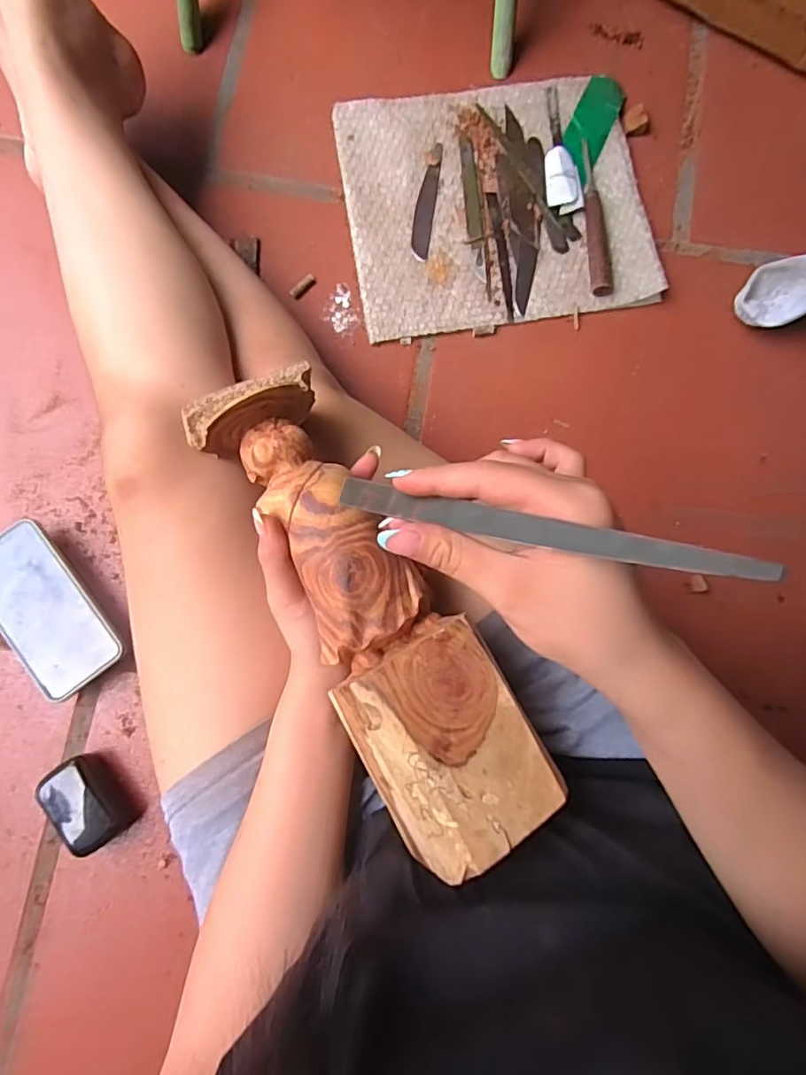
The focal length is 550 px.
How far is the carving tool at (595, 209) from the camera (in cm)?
57.7
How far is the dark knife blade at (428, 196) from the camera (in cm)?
58.7
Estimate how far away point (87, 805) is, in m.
0.455
